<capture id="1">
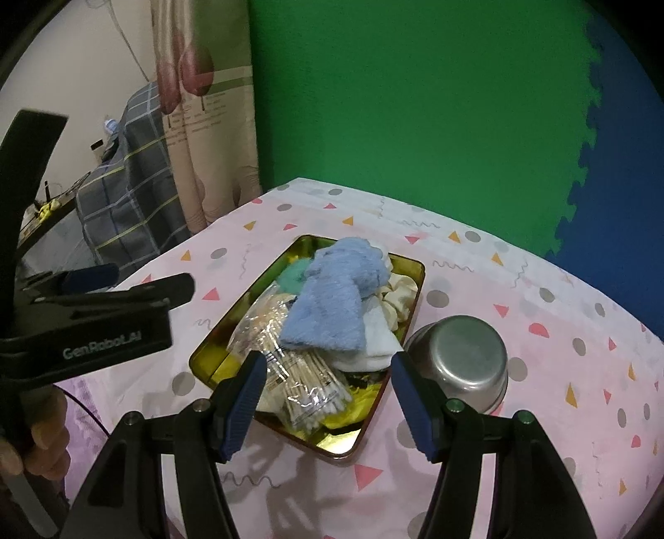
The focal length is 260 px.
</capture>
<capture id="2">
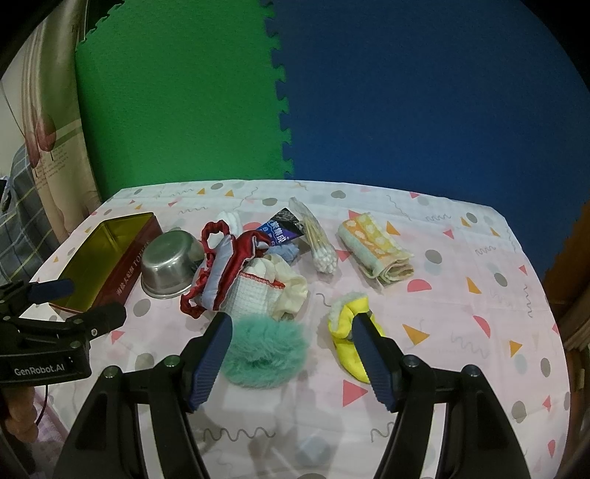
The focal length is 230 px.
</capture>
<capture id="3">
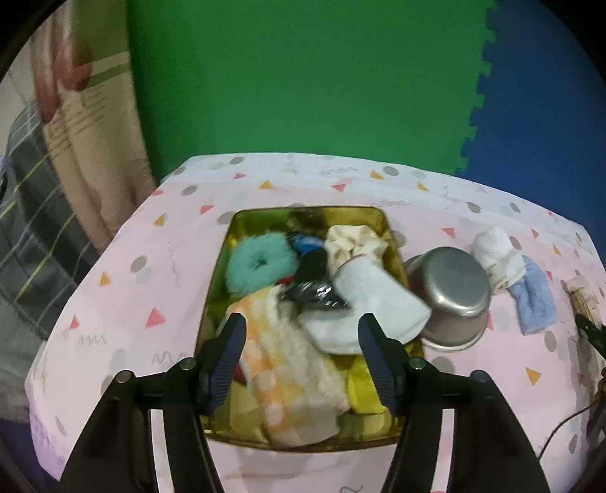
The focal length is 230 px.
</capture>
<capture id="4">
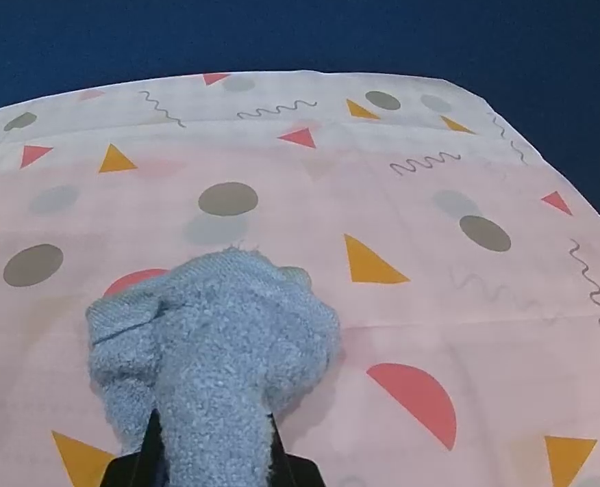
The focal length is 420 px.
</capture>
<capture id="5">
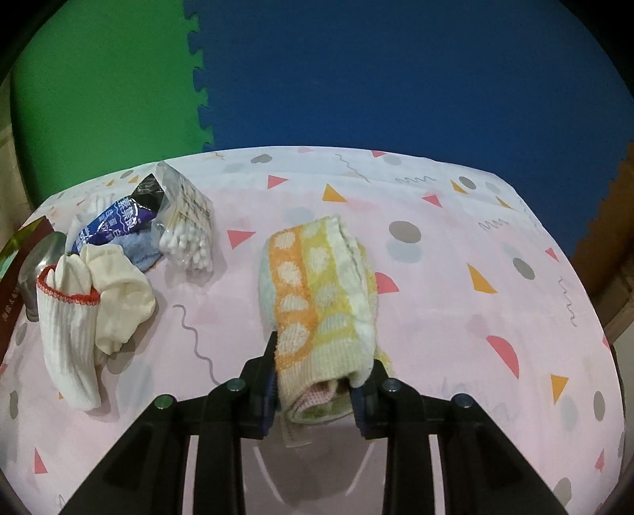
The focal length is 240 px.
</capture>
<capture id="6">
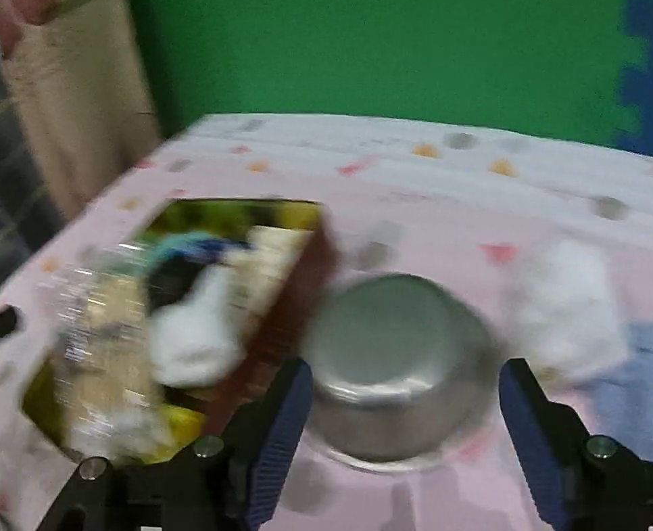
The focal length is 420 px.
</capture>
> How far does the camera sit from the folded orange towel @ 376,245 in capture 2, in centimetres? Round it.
29 cm
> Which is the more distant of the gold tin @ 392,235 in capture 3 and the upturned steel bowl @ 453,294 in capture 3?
the gold tin
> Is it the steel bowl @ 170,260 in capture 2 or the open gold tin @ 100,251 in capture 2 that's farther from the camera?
the open gold tin
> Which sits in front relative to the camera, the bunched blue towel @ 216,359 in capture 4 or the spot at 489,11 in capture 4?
the bunched blue towel @ 216,359 in capture 4
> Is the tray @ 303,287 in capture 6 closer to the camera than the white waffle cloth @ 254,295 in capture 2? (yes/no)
no
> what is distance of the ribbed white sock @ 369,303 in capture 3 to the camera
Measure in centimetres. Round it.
16 cm
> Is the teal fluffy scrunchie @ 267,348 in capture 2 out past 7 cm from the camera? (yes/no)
yes
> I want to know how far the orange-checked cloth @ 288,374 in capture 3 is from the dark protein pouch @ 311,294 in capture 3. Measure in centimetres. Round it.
6 cm
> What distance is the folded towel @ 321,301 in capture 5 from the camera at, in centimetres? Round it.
12 cm
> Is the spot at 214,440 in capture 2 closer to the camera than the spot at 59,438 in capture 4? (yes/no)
no
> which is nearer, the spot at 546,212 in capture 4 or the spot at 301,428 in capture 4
the spot at 301,428 in capture 4
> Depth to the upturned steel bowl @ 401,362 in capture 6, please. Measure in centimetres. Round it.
20 cm
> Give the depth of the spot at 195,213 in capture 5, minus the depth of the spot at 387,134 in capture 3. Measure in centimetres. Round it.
-22 cm
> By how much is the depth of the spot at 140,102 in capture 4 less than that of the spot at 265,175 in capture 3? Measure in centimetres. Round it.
9 cm
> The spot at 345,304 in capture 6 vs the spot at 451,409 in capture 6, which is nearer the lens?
the spot at 451,409 in capture 6
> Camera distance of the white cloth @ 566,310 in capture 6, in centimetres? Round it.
18 cm
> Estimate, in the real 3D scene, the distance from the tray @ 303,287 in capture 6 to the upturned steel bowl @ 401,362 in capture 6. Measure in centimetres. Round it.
10 cm
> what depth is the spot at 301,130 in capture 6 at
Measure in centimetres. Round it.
52 cm
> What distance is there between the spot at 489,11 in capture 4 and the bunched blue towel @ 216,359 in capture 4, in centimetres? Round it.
47 cm
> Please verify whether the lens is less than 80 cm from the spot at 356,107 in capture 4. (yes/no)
yes
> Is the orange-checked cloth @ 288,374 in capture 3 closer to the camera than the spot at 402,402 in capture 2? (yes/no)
no
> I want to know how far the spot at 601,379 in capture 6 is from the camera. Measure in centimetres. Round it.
18 cm
